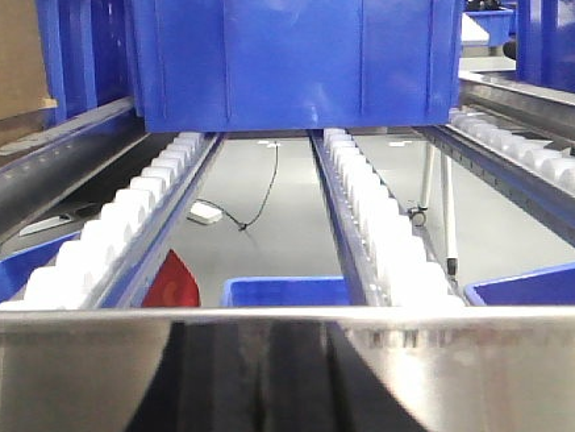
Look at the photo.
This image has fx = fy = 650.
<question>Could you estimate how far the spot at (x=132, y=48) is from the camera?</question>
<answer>Looks like 66.7 centimeters.</answer>
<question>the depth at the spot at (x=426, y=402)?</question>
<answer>Approximately 19.3 centimeters.</answer>
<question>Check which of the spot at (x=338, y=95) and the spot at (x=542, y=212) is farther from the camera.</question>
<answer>The spot at (x=338, y=95) is deeper.</answer>
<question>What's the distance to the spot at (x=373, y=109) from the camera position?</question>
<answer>68.2 centimeters.</answer>
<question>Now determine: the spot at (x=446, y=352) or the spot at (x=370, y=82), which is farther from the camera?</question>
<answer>The spot at (x=370, y=82) lies farther out.</answer>
